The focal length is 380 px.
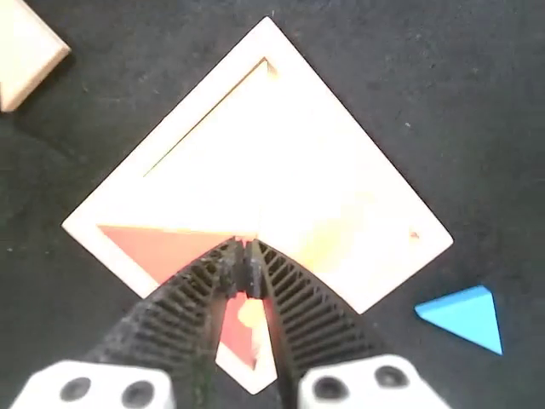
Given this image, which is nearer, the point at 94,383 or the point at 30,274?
the point at 94,383

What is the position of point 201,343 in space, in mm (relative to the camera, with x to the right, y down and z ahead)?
(-18, 31, 87)

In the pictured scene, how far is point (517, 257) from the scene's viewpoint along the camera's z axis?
0.182 m

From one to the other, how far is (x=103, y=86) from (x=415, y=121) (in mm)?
128

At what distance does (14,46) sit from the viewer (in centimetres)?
14.4

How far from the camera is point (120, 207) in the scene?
0.164 meters

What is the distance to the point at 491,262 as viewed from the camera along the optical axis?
0.182 metres

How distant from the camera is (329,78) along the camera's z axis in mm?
157

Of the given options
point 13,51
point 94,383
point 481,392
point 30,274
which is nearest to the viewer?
point 94,383

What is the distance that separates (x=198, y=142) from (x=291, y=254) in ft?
0.211

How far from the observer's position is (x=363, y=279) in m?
0.181

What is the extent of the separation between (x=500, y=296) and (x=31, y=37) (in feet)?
0.759

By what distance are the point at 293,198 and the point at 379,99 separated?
5.5 centimetres

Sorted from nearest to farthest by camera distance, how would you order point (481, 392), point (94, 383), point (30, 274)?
point (94, 383) → point (30, 274) → point (481, 392)

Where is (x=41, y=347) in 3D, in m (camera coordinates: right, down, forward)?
(-0.115, 0.068, 0.184)

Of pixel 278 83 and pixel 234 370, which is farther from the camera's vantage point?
pixel 234 370

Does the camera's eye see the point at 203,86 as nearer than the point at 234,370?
Yes

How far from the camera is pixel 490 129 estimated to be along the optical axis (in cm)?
16.5

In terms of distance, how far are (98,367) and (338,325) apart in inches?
2.06

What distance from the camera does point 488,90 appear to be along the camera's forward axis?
0.527ft

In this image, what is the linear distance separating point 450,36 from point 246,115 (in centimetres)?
8.7

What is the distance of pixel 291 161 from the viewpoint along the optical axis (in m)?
0.164

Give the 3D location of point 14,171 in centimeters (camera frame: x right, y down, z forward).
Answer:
(-11.1, -1.4, 16.1)
